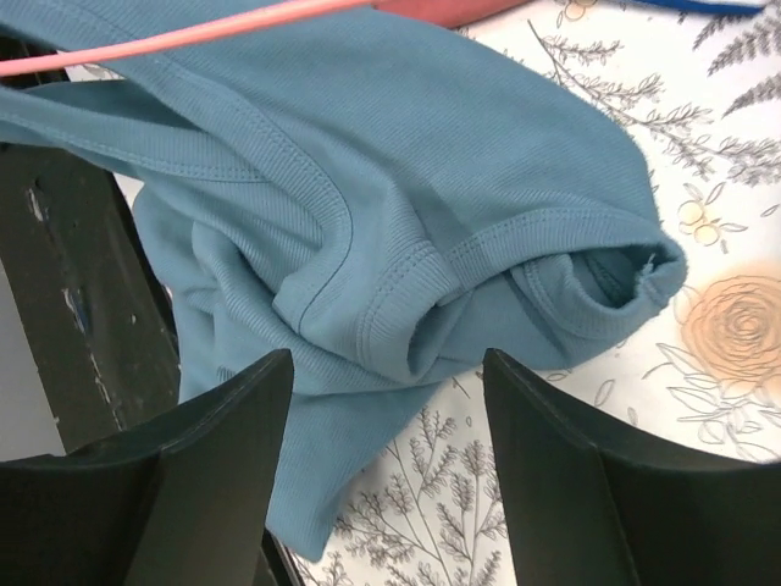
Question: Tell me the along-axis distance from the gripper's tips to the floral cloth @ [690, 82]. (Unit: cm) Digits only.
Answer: 10.7

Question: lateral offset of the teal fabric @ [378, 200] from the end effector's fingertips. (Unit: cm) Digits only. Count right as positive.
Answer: -0.3

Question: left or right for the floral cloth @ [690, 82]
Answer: right

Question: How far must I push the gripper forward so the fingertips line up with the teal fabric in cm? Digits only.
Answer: 5.9

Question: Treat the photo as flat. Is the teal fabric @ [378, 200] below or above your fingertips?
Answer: above

